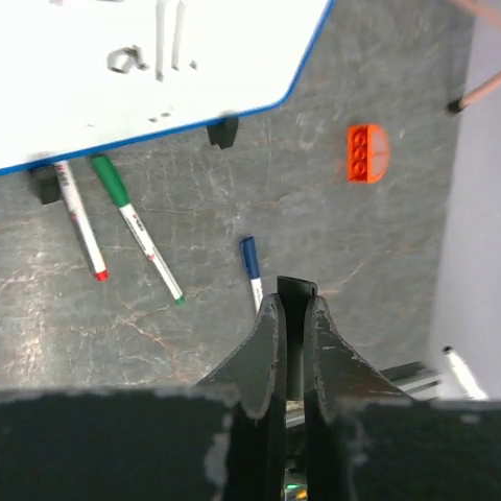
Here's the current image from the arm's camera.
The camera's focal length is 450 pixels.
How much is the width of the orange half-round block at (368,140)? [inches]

1.9 in or so.

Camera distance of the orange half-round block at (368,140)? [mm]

I'd say 504 mm.

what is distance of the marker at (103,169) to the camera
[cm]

33.9 cm or so.

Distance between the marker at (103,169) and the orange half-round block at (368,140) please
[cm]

Straight line: 28.5 cm.

